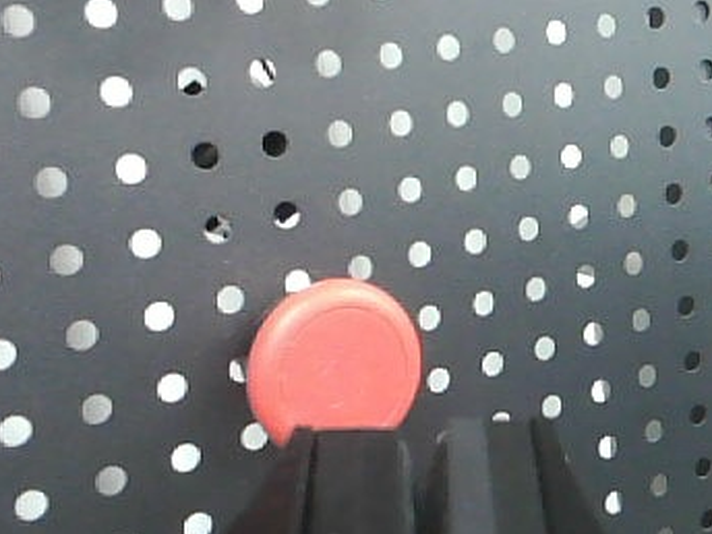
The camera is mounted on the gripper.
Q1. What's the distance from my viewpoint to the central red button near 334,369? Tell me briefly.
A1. 21.6 cm or so.

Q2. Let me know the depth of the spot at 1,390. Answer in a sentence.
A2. I'd estimate 21.1 cm.

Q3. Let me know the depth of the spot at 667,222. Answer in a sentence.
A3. It's 27.9 cm away.

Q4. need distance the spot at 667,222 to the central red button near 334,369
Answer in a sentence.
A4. I'd say 11.6 cm.

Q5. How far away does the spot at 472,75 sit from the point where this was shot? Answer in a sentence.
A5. The spot at 472,75 sits about 24.6 cm away.

